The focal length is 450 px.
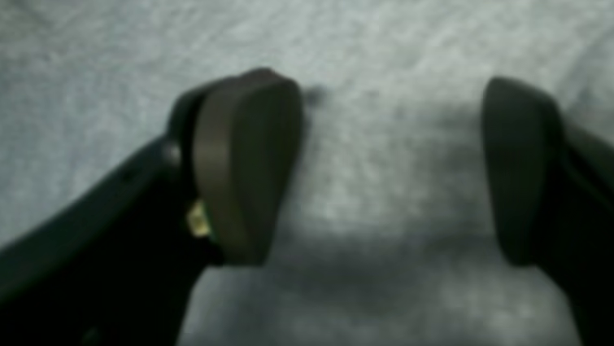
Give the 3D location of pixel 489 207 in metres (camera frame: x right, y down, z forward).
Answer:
(0.039, 0.007, 0.092)

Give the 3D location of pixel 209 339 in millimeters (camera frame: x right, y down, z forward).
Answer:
(-22, 38, 114)

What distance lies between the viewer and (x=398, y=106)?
104 mm

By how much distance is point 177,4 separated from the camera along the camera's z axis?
133 millimetres

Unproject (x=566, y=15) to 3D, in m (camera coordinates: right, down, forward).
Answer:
(0.060, -0.036, 0.092)

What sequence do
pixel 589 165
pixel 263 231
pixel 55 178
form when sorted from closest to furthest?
pixel 589 165 → pixel 263 231 → pixel 55 178

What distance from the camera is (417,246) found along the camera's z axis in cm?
9.8

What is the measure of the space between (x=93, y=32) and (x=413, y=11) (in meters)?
0.095

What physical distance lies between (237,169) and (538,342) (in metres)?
0.066

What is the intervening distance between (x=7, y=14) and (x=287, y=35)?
9.4cm

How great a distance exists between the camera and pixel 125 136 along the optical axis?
0.419ft

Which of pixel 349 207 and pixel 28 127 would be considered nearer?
pixel 349 207

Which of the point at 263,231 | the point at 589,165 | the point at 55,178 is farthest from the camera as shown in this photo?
the point at 55,178

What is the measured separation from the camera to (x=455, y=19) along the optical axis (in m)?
0.102

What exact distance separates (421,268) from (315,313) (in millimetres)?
26

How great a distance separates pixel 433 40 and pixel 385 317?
6.6cm

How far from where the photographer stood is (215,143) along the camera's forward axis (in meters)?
0.077

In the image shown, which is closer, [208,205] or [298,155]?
[208,205]

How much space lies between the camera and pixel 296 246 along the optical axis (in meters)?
0.107

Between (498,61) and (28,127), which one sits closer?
(498,61)

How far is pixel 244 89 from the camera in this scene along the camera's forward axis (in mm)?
84

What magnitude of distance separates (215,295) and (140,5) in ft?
0.282

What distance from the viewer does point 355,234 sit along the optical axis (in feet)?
0.332
